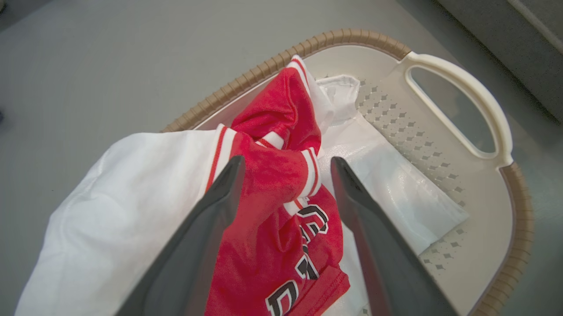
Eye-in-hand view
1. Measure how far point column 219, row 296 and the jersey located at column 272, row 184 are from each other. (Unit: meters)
about 0.087 m
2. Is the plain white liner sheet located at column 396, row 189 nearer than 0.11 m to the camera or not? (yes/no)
no
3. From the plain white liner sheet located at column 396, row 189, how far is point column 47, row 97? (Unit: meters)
about 0.487 m
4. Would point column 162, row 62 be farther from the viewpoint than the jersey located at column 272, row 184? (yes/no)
yes
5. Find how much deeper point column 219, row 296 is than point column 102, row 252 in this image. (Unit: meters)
about 0.022 m
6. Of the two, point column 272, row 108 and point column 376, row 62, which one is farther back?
point column 376, row 62
